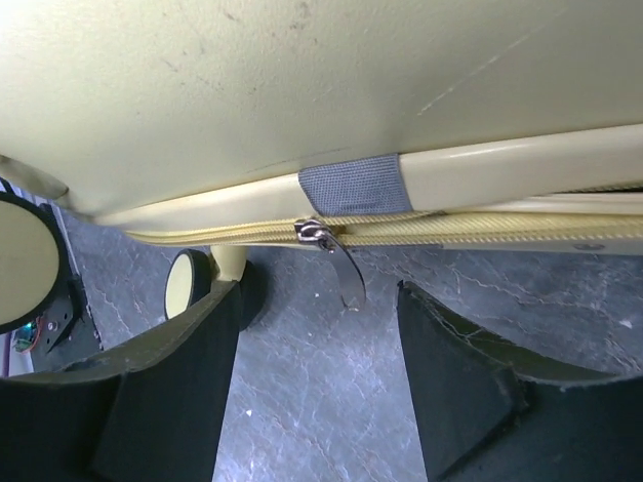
1. Distance, the spot at pixel (619, 211) to the spot at pixel (285, 292)?
A: 9 in B: 52 in C: 16 in D: 28 in
A
2. From the camera's point of view, is the spot at pixel (285, 292) or the spot at pixel (70, 324) farther away?
A: the spot at pixel (70, 324) B: the spot at pixel (285, 292)
A
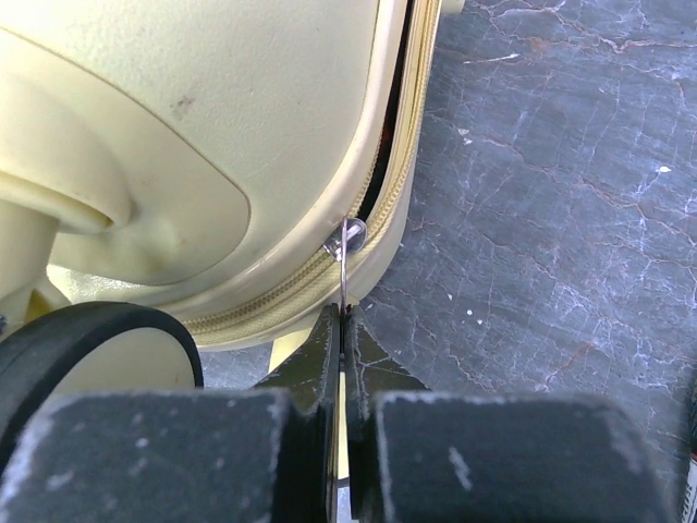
3. Distance, the spot at pixel (600, 272) to the spot at pixel (695, 299)?
A: 3 in B: 1 in C: 2 in
C
4. From the camera's point of view, is the spot at pixel (695, 299) or the spot at pixel (277, 482) farther away?
A: the spot at pixel (277, 482) B: the spot at pixel (695, 299)
B
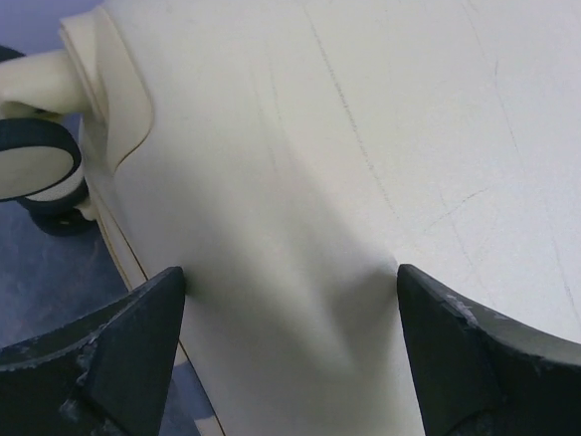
5. Distance, the spot at pixel (482, 178) to the spot at pixel (559, 236)?
A: 3 in B: 2 in
B
6. From the camera's point of view, is the spot at pixel (103, 267) or the spot at pixel (192, 216) farther away?
A: the spot at pixel (192, 216) B: the spot at pixel (103, 267)
B
